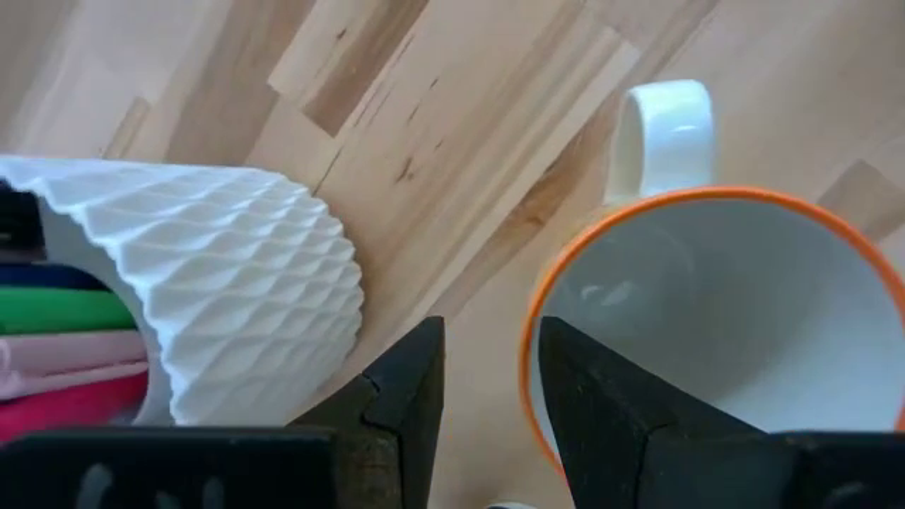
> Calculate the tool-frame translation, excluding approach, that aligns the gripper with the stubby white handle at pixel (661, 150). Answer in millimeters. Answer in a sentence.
To line the gripper up with the stubby white handle at pixel (661, 150) in its own frame, it should move 39 millimeters to the right and 42 millimeters up.
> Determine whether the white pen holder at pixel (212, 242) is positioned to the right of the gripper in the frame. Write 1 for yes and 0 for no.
0
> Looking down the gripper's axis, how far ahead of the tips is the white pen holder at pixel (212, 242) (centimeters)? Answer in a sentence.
The white pen holder at pixel (212, 242) lies ahead of the gripper tips, along the gripper axis, by 3.4 centimeters.
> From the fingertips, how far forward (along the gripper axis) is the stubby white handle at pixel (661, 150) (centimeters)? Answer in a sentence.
For the fingertips to be even with the stubby white handle at pixel (661, 150), the arm must advance 1.4 centimeters.
